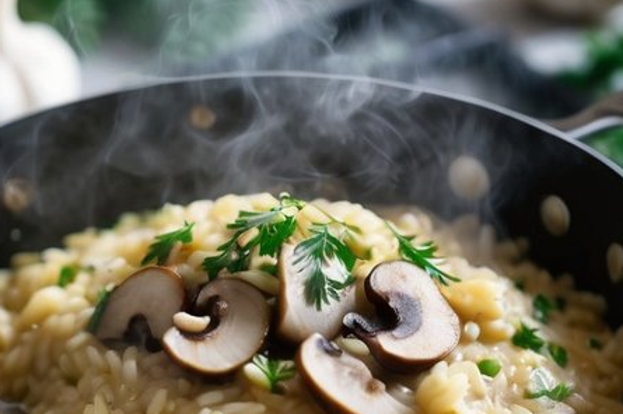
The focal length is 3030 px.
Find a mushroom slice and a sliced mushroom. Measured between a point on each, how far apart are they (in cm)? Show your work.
Mushroom slice: at (406, 318), depth ≈ 88.3 cm
Sliced mushroom: at (347, 389), depth ≈ 86.2 cm
Difference across the image ≈ 2.6 cm
Depth difference = 88.3 - 86.2 = 2.1 cm
Total distance = √(difference across the image² + depth difference²) = √(2.6² + 2.1²) = 3.3 cm
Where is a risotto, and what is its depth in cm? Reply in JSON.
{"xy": [291, 378], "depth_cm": 87.2}
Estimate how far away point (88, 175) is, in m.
1.034
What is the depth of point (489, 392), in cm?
88.5
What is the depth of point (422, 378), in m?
0.878
